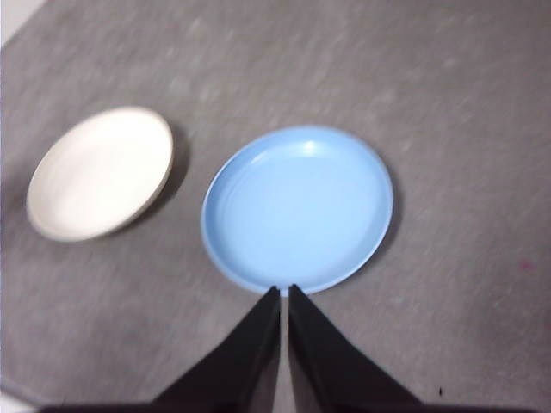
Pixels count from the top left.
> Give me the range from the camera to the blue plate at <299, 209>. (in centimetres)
It's about 41.6 cm away.
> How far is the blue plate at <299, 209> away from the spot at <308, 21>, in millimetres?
Best guess: 321 mm.
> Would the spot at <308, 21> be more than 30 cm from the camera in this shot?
Yes
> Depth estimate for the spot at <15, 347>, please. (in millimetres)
It's roughly 419 mm from the lens.
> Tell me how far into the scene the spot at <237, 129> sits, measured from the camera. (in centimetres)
Maybe 50.2 cm.
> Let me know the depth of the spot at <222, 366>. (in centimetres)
The spot at <222, 366> sits about 7.7 cm away.
